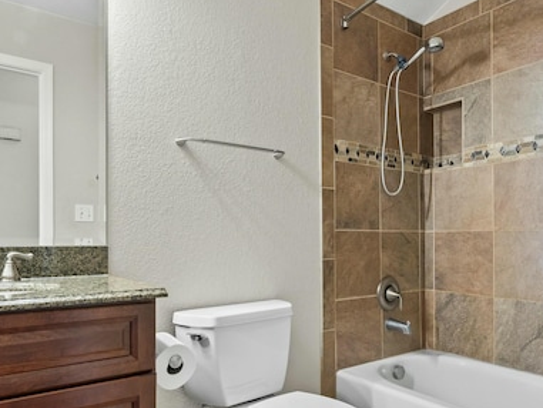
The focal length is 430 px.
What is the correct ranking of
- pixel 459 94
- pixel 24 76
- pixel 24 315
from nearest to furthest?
pixel 24 315, pixel 24 76, pixel 459 94

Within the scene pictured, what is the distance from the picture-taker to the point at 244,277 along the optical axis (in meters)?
1.81

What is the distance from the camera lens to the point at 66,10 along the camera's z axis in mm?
1543

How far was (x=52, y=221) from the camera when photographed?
146 centimetres

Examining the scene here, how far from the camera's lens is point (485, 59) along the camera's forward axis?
2.26 m

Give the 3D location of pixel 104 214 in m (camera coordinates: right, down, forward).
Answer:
(-0.58, 0.04, 1.51)

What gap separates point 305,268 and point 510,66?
1.41m

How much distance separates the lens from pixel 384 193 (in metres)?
2.30

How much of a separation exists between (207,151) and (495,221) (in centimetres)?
148

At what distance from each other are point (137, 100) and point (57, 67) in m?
0.28

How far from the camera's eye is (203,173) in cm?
173

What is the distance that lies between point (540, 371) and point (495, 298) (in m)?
0.38

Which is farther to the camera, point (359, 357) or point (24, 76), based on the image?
point (359, 357)

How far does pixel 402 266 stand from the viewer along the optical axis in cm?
235

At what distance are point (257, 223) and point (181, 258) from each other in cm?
38

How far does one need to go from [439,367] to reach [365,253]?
73 centimetres

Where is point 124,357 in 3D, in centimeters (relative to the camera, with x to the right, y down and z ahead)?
(-36, 38, 102)

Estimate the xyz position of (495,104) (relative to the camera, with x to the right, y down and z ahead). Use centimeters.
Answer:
(113, -49, 220)

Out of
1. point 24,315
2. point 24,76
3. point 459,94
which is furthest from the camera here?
point 459,94

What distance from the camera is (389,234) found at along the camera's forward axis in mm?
2307

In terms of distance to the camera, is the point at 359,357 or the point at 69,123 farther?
the point at 359,357

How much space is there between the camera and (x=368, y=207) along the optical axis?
87.8 inches

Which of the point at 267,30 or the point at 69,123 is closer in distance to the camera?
the point at 69,123
